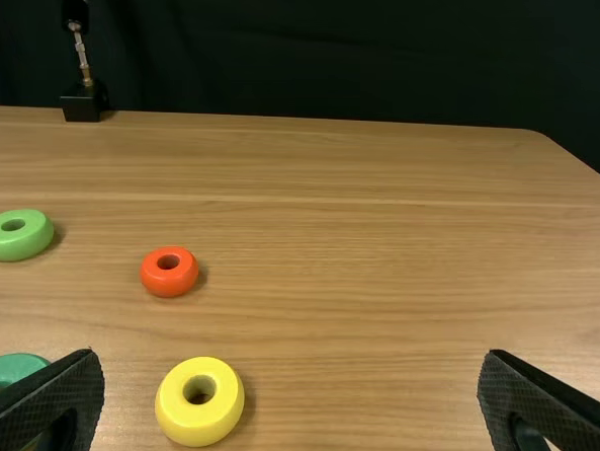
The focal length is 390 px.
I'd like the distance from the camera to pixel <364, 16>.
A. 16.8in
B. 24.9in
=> B
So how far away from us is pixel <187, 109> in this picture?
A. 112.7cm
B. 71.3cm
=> B
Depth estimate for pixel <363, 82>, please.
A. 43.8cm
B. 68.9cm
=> B
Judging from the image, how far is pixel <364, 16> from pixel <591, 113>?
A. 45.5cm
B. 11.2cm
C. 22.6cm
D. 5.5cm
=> A
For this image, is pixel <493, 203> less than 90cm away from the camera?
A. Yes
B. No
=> A
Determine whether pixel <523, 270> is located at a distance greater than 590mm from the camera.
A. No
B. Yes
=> A
